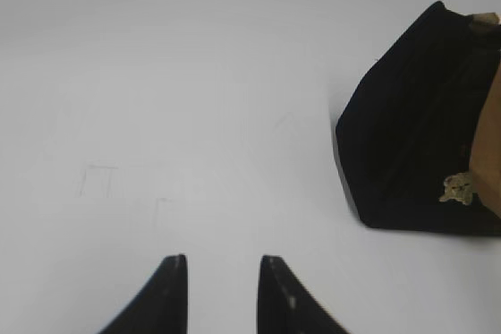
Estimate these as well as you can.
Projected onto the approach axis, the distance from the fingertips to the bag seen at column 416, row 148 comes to eight inches.
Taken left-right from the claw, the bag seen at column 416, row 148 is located five inches to the right.
